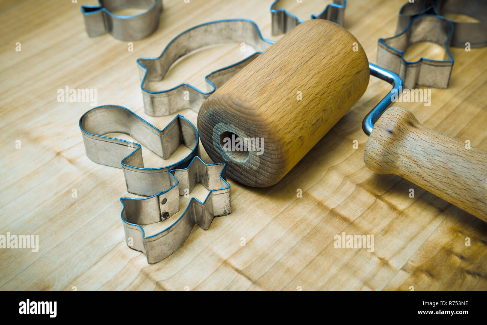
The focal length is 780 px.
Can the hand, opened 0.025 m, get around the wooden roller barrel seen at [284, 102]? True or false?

false

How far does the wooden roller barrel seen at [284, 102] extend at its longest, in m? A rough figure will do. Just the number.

0.08

